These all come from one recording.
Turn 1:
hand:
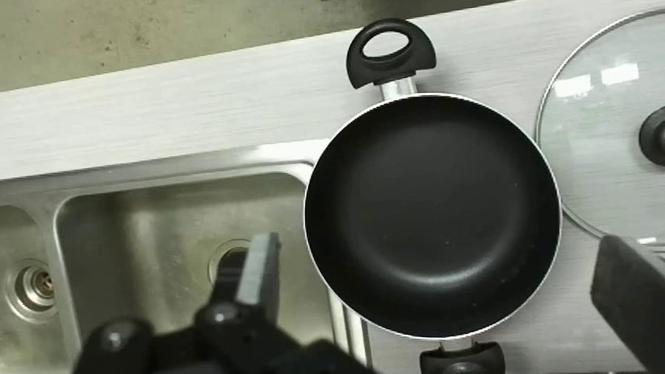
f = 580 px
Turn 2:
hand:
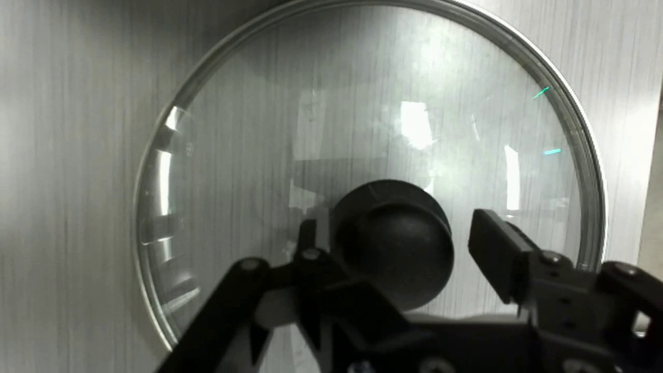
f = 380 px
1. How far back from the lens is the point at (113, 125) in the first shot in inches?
28.8 inches or so.
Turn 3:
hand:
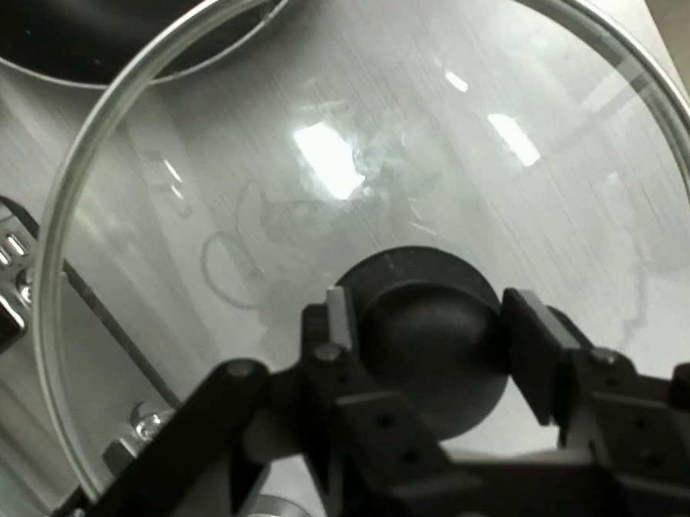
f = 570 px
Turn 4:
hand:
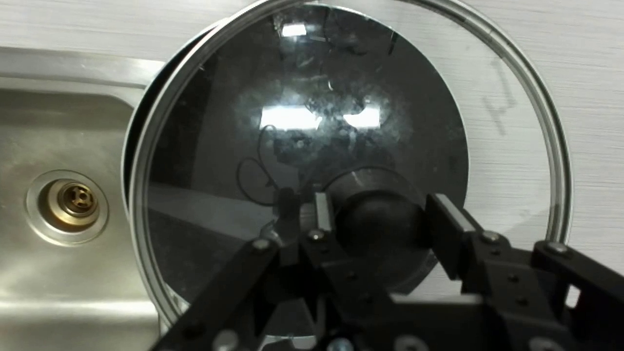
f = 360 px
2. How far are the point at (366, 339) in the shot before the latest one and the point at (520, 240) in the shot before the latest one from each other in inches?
approx 10.6 inches
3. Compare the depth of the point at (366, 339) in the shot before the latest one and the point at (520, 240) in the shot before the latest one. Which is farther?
That's the point at (520, 240) in the shot before the latest one.
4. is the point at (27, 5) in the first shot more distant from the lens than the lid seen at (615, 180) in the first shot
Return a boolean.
true
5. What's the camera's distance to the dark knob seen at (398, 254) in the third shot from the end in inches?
6.1 inches from the camera.
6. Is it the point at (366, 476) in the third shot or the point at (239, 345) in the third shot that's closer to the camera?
It looks like the point at (366, 476) in the third shot is nearer.
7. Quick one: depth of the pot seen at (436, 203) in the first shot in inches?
It's about 26.4 inches away.
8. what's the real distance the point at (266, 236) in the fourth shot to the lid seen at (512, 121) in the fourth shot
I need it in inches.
The distance is about 11.7 inches.
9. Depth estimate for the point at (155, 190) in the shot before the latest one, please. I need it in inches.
The camera is 16.1 inches from the point at (155, 190) in the shot before the latest one.
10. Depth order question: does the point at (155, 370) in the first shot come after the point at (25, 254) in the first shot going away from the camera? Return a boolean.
false
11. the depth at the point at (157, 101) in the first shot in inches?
I'd estimate 28.0 inches.
